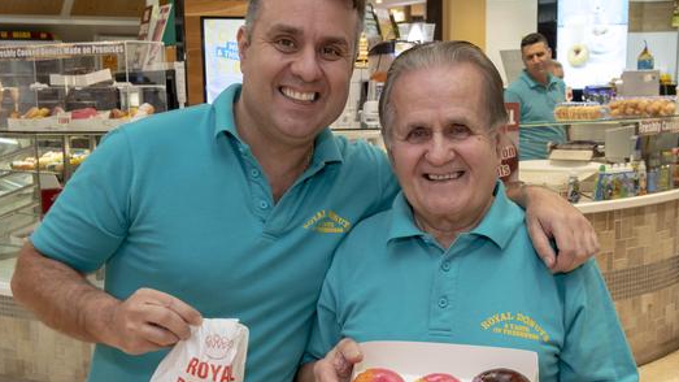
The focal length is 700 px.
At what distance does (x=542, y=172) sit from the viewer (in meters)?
4.30

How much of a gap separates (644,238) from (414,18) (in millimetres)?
14359

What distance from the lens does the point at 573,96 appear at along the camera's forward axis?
7775 mm

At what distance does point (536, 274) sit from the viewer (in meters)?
1.47

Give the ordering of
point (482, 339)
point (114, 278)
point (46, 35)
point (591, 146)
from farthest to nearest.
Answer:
point (46, 35) → point (591, 146) → point (114, 278) → point (482, 339)

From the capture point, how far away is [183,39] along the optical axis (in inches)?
239

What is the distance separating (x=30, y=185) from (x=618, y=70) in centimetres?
723

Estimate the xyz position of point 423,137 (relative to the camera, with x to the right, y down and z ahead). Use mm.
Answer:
(180, -115, 1484)

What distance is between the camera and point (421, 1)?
58.9ft

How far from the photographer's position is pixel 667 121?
4.75 metres

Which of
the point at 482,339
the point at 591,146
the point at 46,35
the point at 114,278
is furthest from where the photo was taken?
the point at 46,35

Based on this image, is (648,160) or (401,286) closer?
(401,286)

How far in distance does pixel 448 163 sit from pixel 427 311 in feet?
1.02

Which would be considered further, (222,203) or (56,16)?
(56,16)

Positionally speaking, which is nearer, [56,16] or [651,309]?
[651,309]

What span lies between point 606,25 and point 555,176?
5.21 metres

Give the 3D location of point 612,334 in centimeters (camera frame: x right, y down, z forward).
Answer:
(57, 30, 146)

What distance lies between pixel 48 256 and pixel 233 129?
1.70 ft

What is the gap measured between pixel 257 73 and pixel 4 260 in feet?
11.8

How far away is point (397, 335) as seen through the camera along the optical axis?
4.75 ft

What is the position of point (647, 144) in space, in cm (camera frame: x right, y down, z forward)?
(204, -31, 462)

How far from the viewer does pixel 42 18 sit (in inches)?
545

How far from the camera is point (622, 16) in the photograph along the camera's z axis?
869 centimetres
